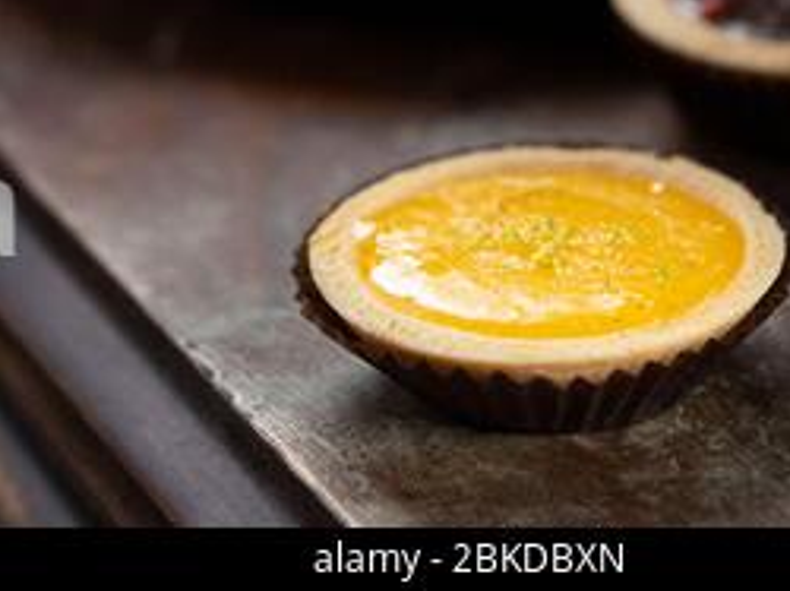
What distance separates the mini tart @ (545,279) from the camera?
The range from the camera to the mini tart @ (545,279) is 27 inches.

